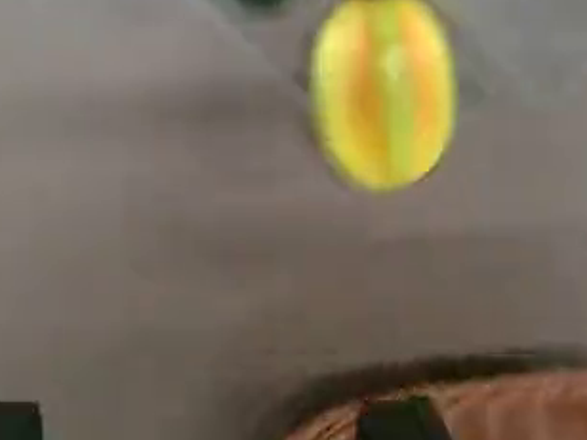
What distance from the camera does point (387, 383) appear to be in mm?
522

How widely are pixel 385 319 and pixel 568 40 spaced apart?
0.213 metres

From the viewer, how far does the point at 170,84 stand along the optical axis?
1.433ft

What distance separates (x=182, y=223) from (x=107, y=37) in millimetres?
124

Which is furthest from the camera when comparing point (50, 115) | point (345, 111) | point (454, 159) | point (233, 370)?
point (233, 370)

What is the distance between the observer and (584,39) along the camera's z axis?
45.8cm

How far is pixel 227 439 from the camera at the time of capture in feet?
1.712

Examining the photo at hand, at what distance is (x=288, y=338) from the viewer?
50.1 cm

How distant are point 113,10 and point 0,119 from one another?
0.311ft

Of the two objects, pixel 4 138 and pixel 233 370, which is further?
pixel 233 370

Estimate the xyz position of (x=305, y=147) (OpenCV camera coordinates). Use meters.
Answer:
(0.007, -0.045, 0.460)

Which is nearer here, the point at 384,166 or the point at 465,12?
the point at 384,166

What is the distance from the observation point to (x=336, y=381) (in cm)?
51.7

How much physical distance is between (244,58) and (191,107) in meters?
0.044

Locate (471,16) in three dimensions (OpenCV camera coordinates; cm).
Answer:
(10.7, -12.3, 44.5)

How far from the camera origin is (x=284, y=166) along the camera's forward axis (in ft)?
1.516

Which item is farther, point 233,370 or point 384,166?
point 233,370

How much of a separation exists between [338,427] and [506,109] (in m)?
0.224

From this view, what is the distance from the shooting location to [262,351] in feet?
1.648

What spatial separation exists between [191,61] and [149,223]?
106 millimetres

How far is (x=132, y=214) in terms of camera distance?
0.460m

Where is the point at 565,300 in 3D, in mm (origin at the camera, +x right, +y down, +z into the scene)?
(184, 54, 517)

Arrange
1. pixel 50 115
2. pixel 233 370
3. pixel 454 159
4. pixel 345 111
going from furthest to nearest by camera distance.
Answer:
1. pixel 233 370
2. pixel 454 159
3. pixel 50 115
4. pixel 345 111
